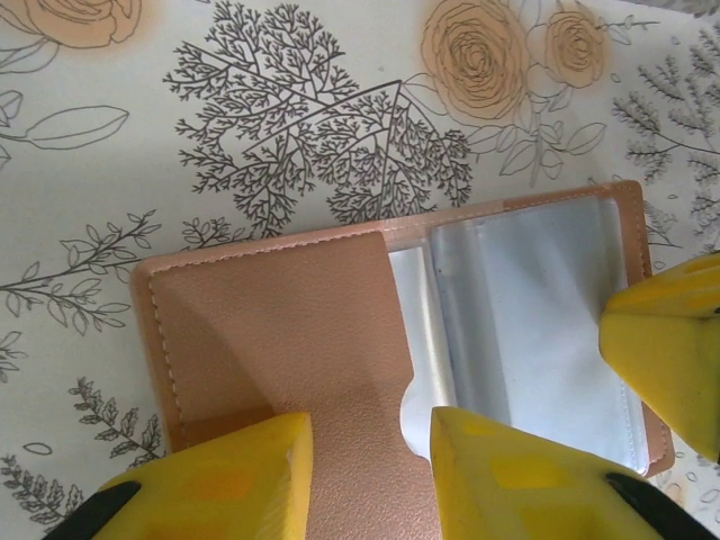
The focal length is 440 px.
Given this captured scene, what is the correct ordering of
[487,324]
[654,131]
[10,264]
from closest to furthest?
[10,264]
[487,324]
[654,131]

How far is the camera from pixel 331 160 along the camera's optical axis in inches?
4.62

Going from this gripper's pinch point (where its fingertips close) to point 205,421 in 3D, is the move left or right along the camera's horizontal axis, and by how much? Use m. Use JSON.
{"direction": "left", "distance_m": 0.035}

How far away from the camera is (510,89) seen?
13.9 centimetres

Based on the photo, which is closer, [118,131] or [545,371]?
[118,131]

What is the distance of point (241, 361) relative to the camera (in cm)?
9.6

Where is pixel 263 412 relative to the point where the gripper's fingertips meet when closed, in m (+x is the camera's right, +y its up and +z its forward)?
(-0.024, 0.003, 0.003)

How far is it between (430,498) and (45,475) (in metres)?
0.089

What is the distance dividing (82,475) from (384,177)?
10.2 cm

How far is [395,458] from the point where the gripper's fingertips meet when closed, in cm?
2.1

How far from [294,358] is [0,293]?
6.3 cm

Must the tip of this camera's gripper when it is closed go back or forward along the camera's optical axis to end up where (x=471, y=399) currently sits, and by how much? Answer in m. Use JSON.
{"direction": "forward", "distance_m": 0.031}

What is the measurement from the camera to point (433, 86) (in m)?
0.129

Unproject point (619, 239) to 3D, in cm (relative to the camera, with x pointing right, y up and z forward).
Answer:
(8.9, 1.1, 15.2)

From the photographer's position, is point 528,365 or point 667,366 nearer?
point 667,366

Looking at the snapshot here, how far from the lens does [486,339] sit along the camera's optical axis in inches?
4.91

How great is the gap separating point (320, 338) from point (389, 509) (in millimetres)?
46

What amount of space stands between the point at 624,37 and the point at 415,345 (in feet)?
0.454

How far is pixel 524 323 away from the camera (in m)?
0.129

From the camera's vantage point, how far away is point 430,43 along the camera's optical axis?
0.128 m

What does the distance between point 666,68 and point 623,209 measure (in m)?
0.063

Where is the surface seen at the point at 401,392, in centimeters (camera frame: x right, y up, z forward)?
(0.9, -3.1, 11.1)

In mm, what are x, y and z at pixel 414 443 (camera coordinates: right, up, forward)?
(13, -45, 113)

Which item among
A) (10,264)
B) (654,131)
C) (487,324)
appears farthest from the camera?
(654,131)

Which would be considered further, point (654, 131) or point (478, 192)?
point (654, 131)

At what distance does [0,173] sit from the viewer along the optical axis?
0.091 meters

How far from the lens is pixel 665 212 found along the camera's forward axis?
166 mm
